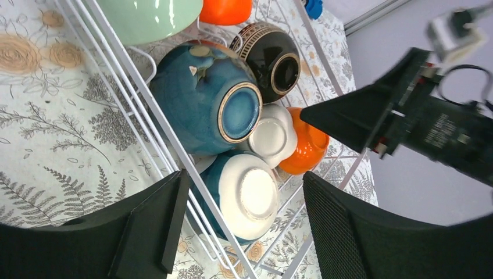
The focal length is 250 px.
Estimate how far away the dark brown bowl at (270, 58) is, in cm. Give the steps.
Real span: about 10.1 cm
Edge pixels: (249, 24), (290, 91)
Span in pixels = sqrt((290 - 249)^2 + (91 - 24)^2) = 79 px
Depth = focal length * real span / span in pixels = 250 * 10.1 / 79 = 32.0 cm
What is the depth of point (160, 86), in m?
0.222
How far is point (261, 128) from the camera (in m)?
0.321
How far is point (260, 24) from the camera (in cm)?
32.1
